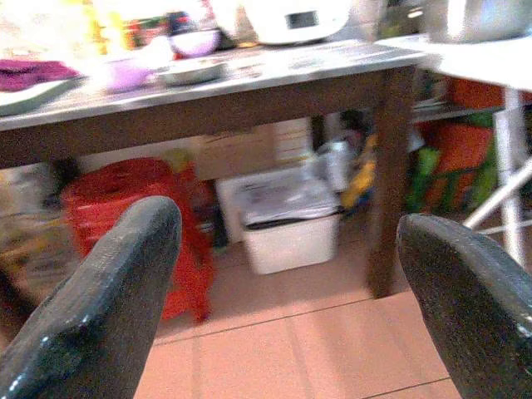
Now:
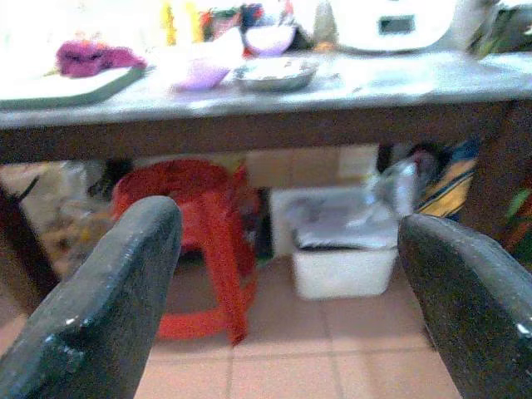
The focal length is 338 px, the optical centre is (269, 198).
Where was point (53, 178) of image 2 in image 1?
[2, 195]
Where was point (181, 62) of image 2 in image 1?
[106, 66]
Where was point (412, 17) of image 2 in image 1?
[314, 12]
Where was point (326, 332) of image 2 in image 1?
[280, 300]
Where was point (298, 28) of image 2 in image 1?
[221, 30]
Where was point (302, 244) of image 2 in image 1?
[249, 222]
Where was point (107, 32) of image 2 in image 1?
[38, 49]
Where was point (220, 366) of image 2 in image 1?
[187, 343]
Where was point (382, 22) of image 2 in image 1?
[291, 20]
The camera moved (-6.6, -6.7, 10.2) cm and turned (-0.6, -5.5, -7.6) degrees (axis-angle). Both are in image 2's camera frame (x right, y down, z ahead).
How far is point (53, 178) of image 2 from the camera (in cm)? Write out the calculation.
In image 1: (2, 195)
Lens distortion: small
Corrected for the turn = (2, 195) rotated by (0.6, 5.5, 7.6) degrees = (54, 161)
Disparity in y = 161 − 178 = -17 px
Pixels from centre = 161 − 198 = -37 px
Depth = (focal length × move down − pixels from centre × move ahead) / disparity = (338 × (-6.7) − (-37) × 10.2) / (-17) = (-2264.6 − (-377.4)) / (-17) = -1887.2 / (-17) = 111.0 cm
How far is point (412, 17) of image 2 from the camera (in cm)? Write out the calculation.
In image 1: (314, 12)
Lens distortion: small
Corrected for the turn = (314, 12) rotated by (0.6, 5.5, 7.6) degrees = (373, 13)
Disparity in x = 373 − 412 = -39 px
Pixels from centre = 373 − 269 = 104 px
Depth = (focal length × move right − pixels from centre × move ahead) / disparity = (338 × (-6.6) − 104 × 10.2) / (-39) = (-2230.8 − 1060.8) / (-39) = -3291.6 / (-39) = 84.4 cm
